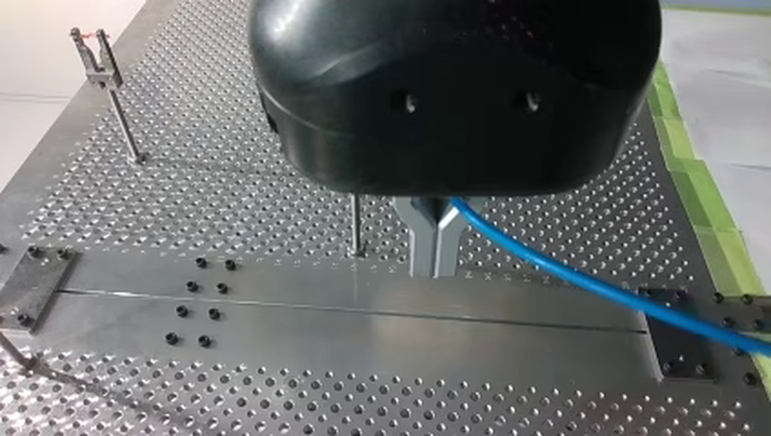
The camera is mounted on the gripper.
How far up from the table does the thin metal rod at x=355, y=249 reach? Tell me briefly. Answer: It's 6.6 cm tall.
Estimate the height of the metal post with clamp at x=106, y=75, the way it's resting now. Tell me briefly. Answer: I'd say 16.2 cm.
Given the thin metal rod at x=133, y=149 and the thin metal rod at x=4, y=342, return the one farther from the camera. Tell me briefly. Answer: Looks like the thin metal rod at x=133, y=149.
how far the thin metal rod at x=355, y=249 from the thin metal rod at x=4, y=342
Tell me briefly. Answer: Around 32.0 cm.
